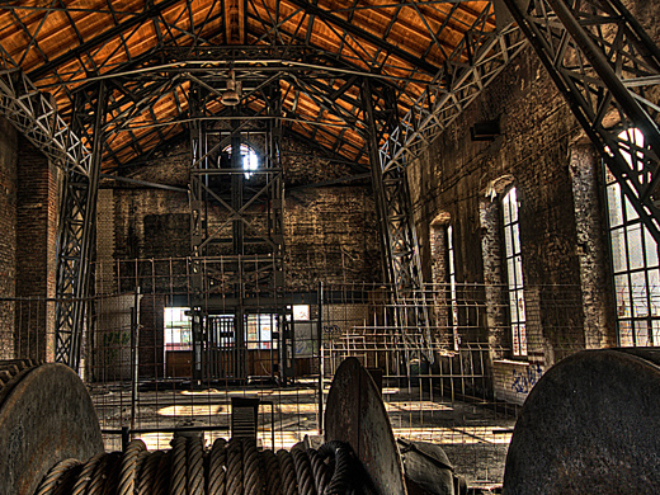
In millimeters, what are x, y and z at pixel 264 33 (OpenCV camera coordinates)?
(-1982, -6190, 20233)

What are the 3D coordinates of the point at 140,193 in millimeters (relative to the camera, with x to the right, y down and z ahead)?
(-6879, -1934, 24504)

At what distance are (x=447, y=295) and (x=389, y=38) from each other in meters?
6.39

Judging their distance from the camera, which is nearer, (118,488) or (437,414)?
(118,488)

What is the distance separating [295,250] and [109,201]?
22.2 ft

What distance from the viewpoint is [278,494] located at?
2.00m

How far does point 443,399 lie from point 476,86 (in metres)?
6.25

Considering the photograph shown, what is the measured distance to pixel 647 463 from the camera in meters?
1.99

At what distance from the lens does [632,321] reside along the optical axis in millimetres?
10402

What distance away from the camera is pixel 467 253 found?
16122mm

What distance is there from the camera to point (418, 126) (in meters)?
15.9

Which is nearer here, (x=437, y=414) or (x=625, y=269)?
(x=625, y=269)

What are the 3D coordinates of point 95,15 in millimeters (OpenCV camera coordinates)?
(-5362, -5263, 15416)

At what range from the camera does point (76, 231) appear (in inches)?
632

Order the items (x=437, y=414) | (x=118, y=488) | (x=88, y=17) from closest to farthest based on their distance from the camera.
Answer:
(x=118, y=488) → (x=437, y=414) → (x=88, y=17)

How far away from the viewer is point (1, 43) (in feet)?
44.3

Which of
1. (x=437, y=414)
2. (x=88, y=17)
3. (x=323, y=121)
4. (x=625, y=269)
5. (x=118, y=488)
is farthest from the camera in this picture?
(x=323, y=121)

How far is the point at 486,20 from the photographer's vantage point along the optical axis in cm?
1301

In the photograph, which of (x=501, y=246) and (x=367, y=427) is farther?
(x=501, y=246)

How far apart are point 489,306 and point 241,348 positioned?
5.74m

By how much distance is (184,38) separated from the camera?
746 inches

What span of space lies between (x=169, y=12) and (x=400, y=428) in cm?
1219

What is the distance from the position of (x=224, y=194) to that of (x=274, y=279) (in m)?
7.43
